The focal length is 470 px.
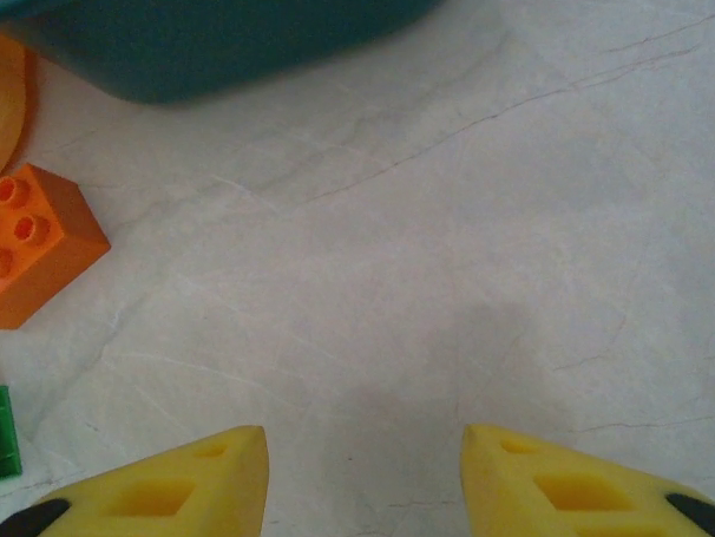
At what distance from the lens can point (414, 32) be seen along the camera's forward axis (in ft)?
0.470

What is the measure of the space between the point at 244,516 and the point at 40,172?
135 millimetres

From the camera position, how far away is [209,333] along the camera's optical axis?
0.471 feet

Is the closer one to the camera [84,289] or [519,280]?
[519,280]

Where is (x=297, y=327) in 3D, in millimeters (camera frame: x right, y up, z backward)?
(-18, -17, -137)

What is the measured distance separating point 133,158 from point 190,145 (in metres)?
0.023

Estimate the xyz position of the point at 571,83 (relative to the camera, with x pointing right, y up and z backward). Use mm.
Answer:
(60, 52, -129)

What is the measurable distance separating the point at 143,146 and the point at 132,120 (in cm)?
1.2

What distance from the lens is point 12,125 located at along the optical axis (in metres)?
0.166

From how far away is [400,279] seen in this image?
0.132 meters

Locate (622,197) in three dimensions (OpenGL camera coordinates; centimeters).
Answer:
(6.9, 1.9, -12.1)

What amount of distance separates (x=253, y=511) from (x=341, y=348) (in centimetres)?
5.7

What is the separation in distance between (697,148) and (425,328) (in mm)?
84

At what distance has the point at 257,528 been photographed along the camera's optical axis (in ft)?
0.277

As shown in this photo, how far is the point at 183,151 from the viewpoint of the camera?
0.157 meters

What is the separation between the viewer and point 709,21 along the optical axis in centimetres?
12.3

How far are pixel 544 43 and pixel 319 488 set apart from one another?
5.56 inches

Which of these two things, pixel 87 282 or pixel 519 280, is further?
pixel 87 282

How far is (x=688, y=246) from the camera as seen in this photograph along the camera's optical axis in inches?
4.54

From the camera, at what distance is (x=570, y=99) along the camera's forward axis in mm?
129

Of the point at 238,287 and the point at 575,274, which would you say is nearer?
the point at 575,274
